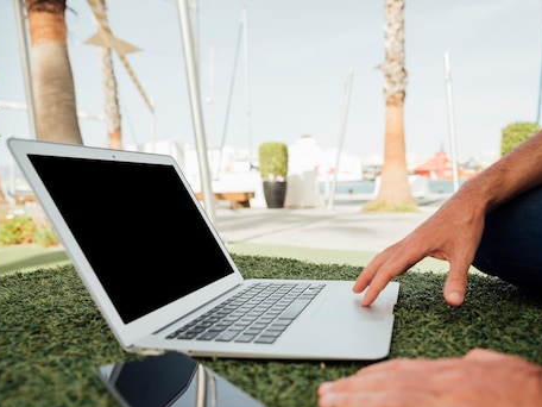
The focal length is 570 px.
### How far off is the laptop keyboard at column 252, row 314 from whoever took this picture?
51.1 cm

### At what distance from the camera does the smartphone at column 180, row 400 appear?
35.8 cm

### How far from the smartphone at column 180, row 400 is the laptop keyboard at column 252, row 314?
15.9 cm

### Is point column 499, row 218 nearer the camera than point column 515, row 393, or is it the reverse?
point column 515, row 393

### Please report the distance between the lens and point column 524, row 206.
60.9 cm

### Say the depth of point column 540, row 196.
60.2 cm

